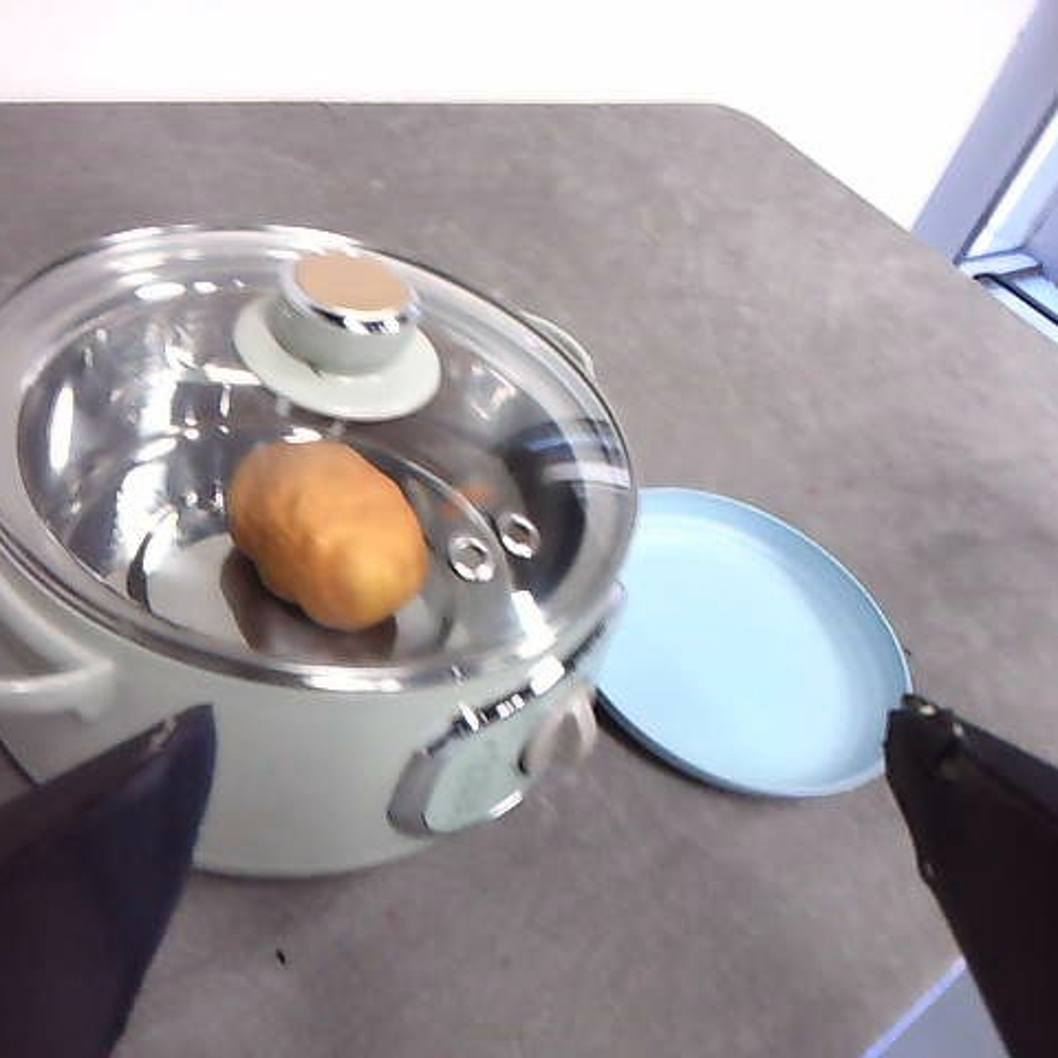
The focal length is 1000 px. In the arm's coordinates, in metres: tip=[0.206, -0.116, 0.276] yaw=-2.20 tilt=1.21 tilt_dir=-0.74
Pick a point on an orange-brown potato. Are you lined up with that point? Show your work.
Orange-brown potato: pixel (325, 532)
Going straight down, the gripper lands: below the image
Gap right in the image: about -0.042 m
Gap up in the image: about 0.199 m
Image right, in the arm's axes = (cos(yaw), sin(yaw)) = (cos(-2.20), sin(-2.20)) = (-0.589, -0.808)
Image up, in the arm's axes = (-sin(yaw), cos(yaw)) = (0.808, -0.589)
Move = gap right * image right + gap up * image up = -0.042 * (-0.589, -0.808) + 0.199 * (0.808, -0.589) = (0.186, -0.083) m
Goal = tip + move = (0.206, -0.116) + (0.186, -0.083) = (0.392, -0.199) m
Length of the move = sqrt(0.186^2 + (-0.083)^2) = 0.204 m
Lined up (within 0.02 m)? 0.204 >= 0.02, so no
